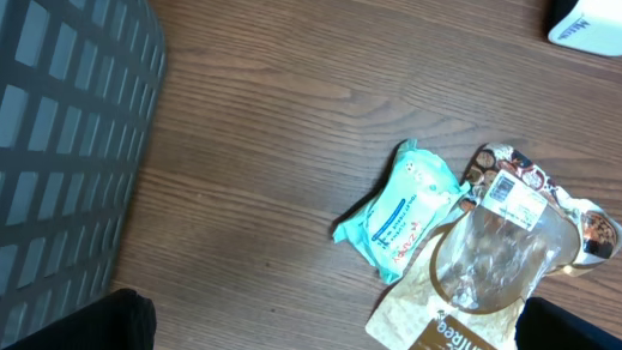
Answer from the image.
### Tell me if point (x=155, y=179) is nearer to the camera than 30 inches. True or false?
True.

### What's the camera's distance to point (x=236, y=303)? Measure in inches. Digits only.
14.9

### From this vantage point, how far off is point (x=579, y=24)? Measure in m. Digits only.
0.348

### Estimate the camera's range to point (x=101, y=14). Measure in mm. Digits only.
233

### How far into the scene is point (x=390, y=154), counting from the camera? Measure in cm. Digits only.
38.4

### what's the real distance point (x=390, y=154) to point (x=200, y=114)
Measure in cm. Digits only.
18.9

